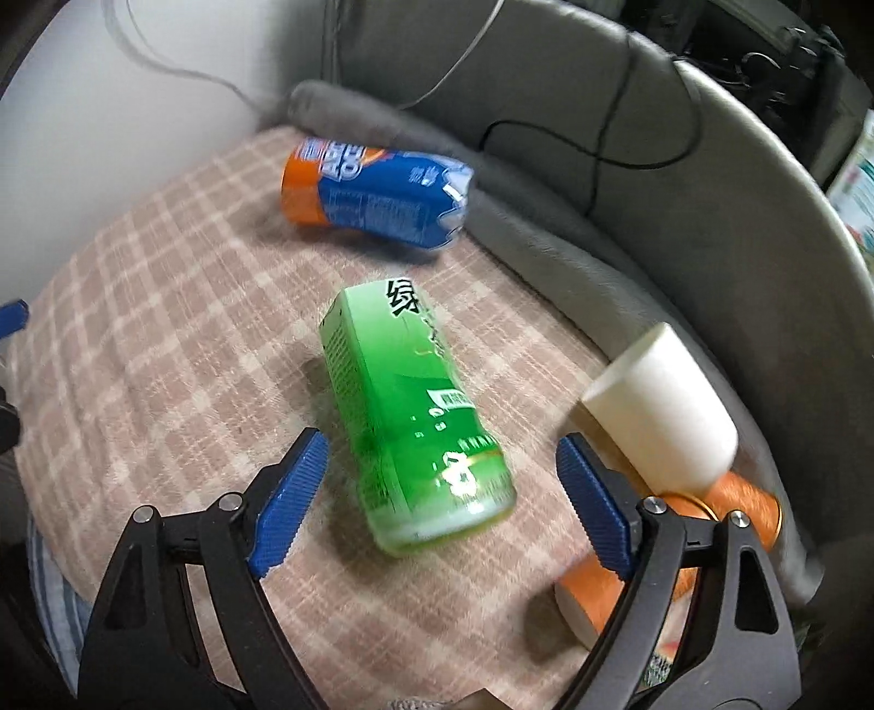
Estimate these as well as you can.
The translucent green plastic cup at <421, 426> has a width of 0.053 meters.
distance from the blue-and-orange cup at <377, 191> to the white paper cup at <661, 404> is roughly 0.201 meters
